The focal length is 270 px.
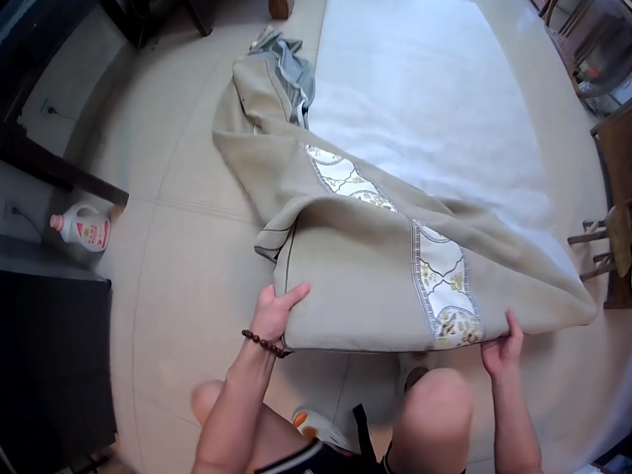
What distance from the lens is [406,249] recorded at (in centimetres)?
46.7

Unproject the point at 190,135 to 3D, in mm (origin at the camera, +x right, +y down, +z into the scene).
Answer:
(-496, -388, 902)

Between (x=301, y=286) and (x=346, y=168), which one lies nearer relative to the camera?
(x=301, y=286)

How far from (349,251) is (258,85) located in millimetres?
741

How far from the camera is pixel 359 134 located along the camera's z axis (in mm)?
795

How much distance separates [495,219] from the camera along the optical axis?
53.5 cm

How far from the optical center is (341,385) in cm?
71.2

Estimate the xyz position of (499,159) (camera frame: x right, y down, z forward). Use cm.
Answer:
(64.9, -26.9, 74.2)

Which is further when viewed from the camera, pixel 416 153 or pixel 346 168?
pixel 416 153

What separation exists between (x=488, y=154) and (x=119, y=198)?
4.711 ft

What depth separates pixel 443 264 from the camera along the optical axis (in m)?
0.46

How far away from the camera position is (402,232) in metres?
0.46

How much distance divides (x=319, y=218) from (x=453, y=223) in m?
0.29

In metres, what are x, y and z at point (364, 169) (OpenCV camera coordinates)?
(0.122, -0.170, 0.645)

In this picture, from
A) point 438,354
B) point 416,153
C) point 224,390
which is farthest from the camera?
point 416,153

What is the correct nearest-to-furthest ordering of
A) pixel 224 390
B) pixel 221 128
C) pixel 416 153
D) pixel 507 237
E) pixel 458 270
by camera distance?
pixel 224 390 < pixel 458 270 < pixel 507 237 < pixel 416 153 < pixel 221 128

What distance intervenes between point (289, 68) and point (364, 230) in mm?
763

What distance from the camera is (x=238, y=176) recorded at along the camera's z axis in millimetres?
810

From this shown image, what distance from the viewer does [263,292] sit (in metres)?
0.42

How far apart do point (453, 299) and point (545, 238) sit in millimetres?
578

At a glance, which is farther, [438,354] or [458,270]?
[438,354]

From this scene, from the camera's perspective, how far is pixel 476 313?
1.293 feet

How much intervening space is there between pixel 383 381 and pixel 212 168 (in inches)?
35.49
